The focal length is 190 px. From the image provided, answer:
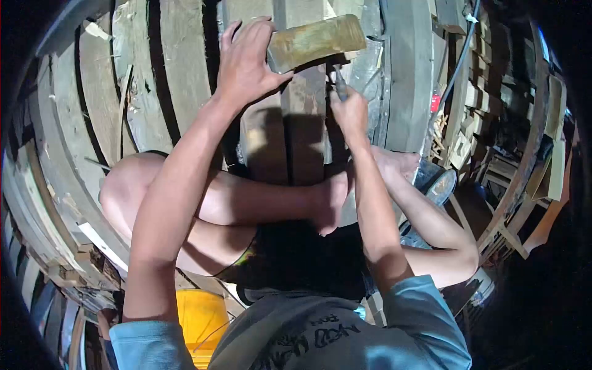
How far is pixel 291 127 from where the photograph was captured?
333 mm

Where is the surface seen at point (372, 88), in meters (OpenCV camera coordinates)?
(0.230, -0.291, 0.461)

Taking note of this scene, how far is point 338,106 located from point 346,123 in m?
0.040

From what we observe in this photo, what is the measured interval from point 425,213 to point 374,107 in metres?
0.336

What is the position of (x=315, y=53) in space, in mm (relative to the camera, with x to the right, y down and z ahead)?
(32, -198, 224)

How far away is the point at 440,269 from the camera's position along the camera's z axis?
328mm

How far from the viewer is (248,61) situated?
0.203m

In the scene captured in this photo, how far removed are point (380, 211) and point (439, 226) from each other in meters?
0.226

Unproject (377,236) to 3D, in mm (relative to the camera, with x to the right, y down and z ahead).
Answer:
(150, 85, 310)

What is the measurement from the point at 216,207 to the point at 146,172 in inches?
4.69

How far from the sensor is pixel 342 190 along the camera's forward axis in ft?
1.333

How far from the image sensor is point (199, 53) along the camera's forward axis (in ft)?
0.651

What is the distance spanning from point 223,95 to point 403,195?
17.65 inches

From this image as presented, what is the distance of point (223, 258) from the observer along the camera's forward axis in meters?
0.284

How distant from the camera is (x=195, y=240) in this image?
0.818 feet

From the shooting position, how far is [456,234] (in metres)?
0.346

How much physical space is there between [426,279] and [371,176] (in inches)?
8.16

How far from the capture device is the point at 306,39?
208mm
